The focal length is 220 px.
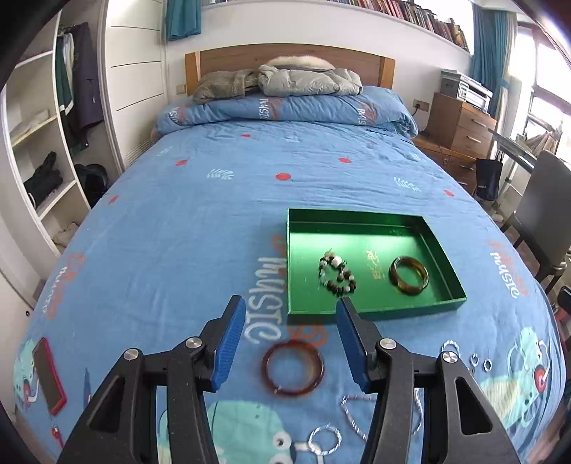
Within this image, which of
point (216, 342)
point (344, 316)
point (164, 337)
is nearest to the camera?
point (216, 342)

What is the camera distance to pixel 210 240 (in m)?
0.40

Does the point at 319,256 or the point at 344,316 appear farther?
the point at 319,256

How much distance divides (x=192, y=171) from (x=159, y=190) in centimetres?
12.2

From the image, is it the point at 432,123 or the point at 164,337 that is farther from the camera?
the point at 432,123

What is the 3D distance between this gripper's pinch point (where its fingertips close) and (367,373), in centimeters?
7.2

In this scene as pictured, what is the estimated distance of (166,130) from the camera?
983 mm

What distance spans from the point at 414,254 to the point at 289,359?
0.31 m

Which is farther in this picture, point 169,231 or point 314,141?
point 314,141

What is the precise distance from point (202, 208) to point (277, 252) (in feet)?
0.72

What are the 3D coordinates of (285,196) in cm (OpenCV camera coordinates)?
(-1.2, -10.8, 50.7)

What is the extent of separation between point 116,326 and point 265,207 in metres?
0.38

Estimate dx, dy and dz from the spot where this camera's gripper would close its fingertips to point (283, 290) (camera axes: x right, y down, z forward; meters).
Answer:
(-0.010, 0.036, 0.193)

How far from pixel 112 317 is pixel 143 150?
4.552ft

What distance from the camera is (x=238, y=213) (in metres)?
0.46

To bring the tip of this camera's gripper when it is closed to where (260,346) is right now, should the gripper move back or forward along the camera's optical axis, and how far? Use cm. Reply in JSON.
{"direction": "forward", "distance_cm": 13.0}

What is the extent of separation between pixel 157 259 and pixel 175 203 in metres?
0.18

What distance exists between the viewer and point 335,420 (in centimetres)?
19.5

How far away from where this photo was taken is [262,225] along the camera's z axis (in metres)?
0.43

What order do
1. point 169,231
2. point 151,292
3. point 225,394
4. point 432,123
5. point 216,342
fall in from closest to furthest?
point 216,342
point 225,394
point 151,292
point 169,231
point 432,123

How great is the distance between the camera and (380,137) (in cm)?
98.4

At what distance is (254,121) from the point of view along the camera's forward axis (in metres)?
1.04

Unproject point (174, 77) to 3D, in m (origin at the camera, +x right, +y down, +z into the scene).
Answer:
(-0.934, -1.335, 1.208)

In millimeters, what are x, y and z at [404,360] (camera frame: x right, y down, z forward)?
(41, 42, 63)

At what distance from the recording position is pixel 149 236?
404mm

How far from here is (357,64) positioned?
1155 mm

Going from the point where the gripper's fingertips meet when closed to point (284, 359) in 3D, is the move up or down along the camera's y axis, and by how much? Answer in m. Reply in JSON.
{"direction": "down", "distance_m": 0.113}
